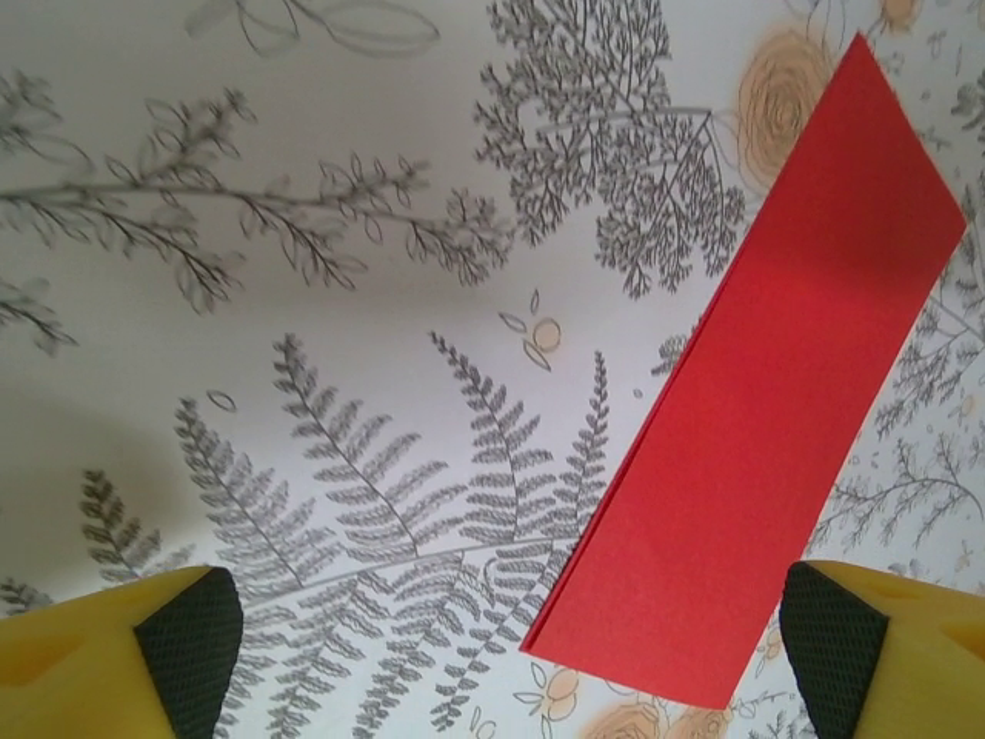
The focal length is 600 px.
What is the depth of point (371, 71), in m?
0.10
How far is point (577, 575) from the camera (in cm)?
15.8
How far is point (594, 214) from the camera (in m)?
0.14
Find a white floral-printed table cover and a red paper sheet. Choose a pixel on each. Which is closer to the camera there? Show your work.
White floral-printed table cover: pixel (360, 270), depth ≈ 11.1 cm
Red paper sheet: pixel (662, 601), depth ≈ 17.7 cm
Compare the depths: 11.1 < 17.7
Answer: white floral-printed table cover
